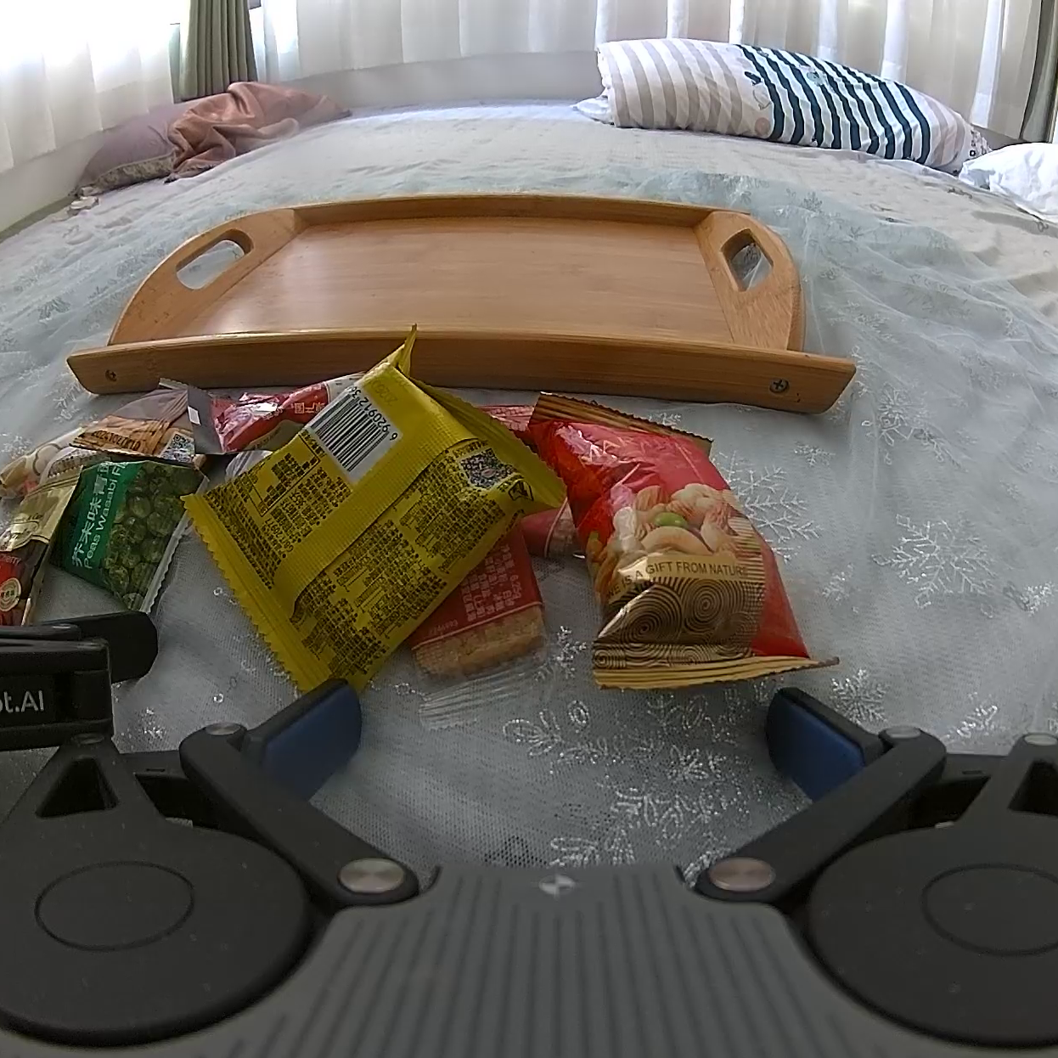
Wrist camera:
* **the empty wooden tray @ (482, 281) distance to camera (cm):** 32.4
* **pixel of the striped pillow:** (805, 94)
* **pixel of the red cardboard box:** No red cardboard box in this image
* **the cracker packet @ (482, 621) span (cm):** 3.5
* **yellow packet pixel:** (372, 527)
